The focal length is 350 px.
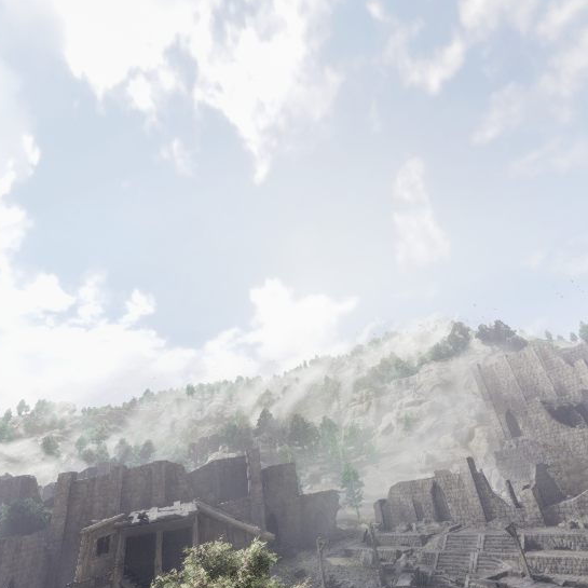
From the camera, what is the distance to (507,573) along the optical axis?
17.2 m

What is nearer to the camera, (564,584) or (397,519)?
(564,584)

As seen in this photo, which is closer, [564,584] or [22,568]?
[564,584]

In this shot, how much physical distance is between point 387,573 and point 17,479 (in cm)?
5629

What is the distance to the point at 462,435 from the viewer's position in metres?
74.5

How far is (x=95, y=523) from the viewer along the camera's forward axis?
24.3 meters

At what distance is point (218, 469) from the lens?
46.6 meters

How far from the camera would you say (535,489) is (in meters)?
31.6

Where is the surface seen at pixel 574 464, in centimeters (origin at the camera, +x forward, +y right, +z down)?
(3677, 3133, 1897)

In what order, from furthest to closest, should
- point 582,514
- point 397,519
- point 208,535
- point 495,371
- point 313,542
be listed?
1. point 495,371
2. point 313,542
3. point 397,519
4. point 582,514
5. point 208,535

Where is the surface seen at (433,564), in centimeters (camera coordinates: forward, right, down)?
(3244, 1342, 2582)

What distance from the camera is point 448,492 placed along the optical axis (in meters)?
38.0

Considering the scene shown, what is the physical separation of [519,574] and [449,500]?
2382 centimetres

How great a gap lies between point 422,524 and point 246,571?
36.7 metres

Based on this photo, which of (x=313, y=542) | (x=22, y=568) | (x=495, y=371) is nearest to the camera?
(x=22, y=568)

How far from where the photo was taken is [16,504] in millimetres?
48017

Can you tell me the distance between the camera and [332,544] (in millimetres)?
46525

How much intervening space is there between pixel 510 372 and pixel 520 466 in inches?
522

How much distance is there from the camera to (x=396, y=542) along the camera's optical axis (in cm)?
3826

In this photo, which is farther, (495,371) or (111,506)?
(495,371)

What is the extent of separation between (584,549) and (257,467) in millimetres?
32000

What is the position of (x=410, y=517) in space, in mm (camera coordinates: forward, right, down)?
(41013, 14205, 26858)

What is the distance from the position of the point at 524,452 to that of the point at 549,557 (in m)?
24.1
